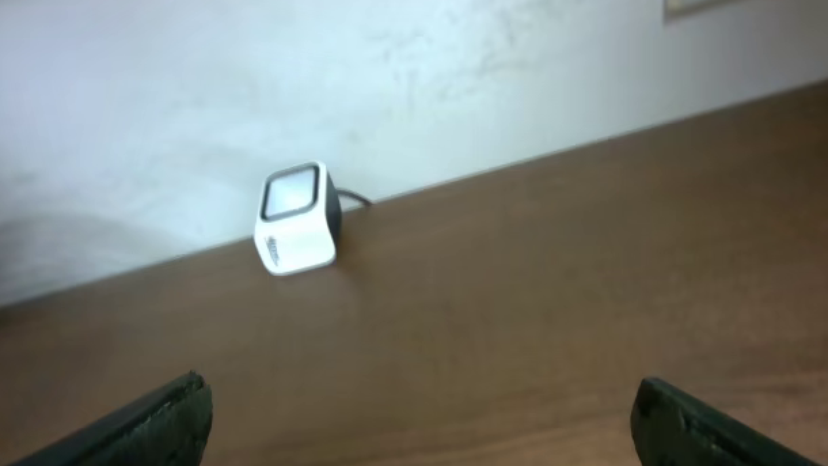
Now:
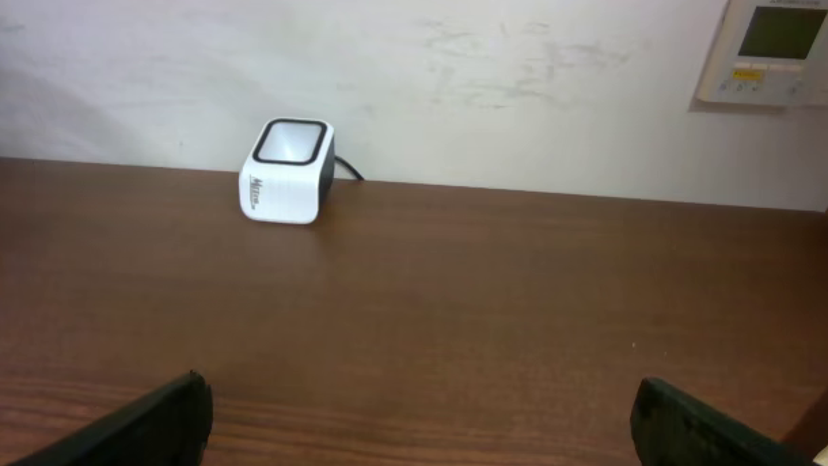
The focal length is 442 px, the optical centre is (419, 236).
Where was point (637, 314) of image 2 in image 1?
[668, 246]
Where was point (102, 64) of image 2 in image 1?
[109, 181]
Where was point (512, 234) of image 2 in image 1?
[524, 207]
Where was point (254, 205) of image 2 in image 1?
[276, 262]
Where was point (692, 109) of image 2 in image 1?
[667, 21]
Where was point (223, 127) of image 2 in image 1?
[229, 198]
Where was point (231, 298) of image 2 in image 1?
[279, 354]
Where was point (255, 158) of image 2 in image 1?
[264, 218]
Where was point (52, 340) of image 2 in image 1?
hidden
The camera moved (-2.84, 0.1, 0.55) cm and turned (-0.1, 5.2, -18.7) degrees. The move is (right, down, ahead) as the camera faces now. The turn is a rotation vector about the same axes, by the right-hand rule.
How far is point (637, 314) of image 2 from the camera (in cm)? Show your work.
Match in image 1: (668, 246)
Lens distortion: small
Corrected for the turn = (668, 246) rotated by (0.1, -5.2, 18.7) degrees = (603, 314)
Parallax in x = 603 - 637 = -34 px
Pixels from centre = 603 - 419 = 184 px
Depth = (focal length * move right - pixels from centre * move ahead) / parallax = (442 * (-2.84) - 184 * 0.55) / (-34) = (-1255.28 - 101.2) / (-34) = -1356.48 / (-34) = 39.9 cm
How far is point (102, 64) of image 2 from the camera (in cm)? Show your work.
Match in image 1: (109, 181)
Lens distortion: small
Corrected for the turn = (109, 181) rotated by (0.1, -5.2, 18.7) degrees = (83, 66)
Parallax in x = 83 - 102 = -19 px
Pixels from centre = 83 - 419 = -336 px
Depth = (focal length * move right - pixels from centre * move ahead) / parallax = (442 * (-2.84) - (-336) * 0.55) / (-19) = (-1255.28 - (-184.8)) / (-19) = -1070.48 / (-19) = 56.3 cm
